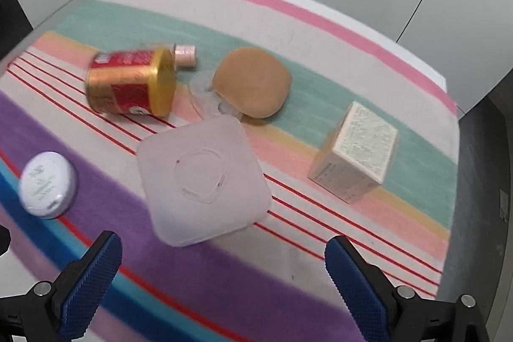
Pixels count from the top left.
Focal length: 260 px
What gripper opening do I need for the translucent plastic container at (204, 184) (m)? About 0.089 metres.
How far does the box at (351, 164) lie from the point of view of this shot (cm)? Depth: 14.8 centimetres.
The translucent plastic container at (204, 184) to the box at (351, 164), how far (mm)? About 105 millimetres apart.
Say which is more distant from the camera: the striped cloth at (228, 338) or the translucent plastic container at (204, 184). The translucent plastic container, it's more distant.
